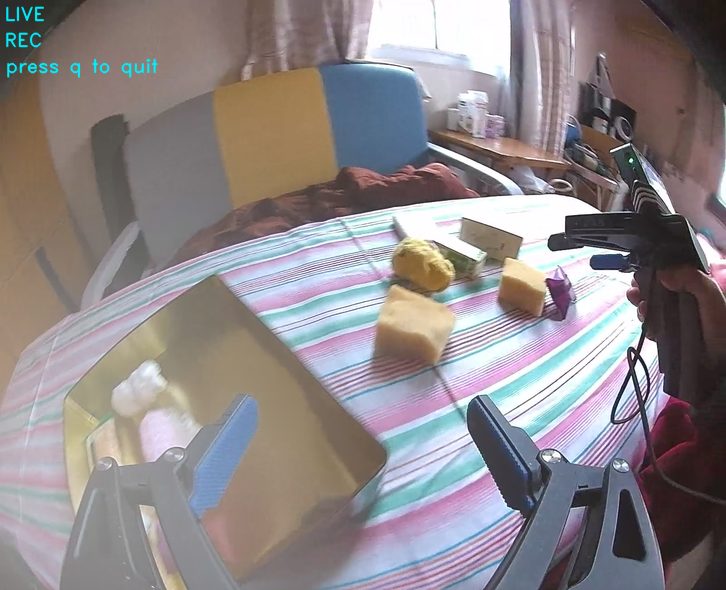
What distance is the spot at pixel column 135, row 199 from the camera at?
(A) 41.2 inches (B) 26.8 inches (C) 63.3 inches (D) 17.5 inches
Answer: B
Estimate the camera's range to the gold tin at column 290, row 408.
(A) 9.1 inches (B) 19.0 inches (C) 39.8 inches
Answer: A
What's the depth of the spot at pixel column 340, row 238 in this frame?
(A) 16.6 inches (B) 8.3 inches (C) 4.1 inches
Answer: A
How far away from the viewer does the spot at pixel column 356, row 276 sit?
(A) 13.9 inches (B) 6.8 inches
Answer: A
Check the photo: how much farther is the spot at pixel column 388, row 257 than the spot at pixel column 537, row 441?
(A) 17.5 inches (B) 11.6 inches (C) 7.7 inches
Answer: C
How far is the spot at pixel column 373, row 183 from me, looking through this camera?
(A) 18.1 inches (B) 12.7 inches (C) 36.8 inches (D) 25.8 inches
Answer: D
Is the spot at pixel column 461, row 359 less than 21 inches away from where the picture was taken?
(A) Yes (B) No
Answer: A
